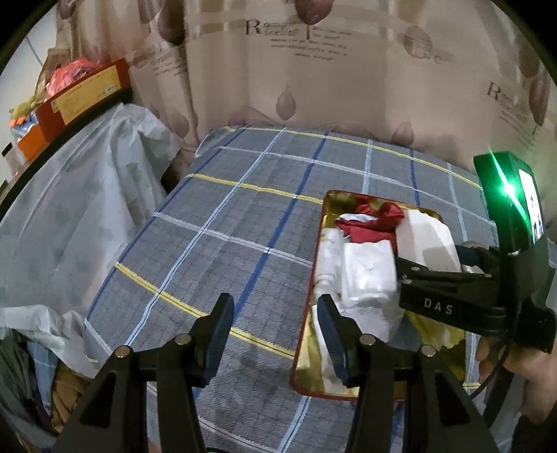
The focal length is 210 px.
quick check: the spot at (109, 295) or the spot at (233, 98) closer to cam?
spot at (109, 295)

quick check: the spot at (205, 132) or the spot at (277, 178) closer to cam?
spot at (277, 178)

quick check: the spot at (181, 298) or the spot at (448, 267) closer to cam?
spot at (448, 267)

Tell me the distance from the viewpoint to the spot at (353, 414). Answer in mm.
148

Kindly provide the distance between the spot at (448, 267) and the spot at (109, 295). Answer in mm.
413

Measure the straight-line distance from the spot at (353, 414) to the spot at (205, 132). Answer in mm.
623

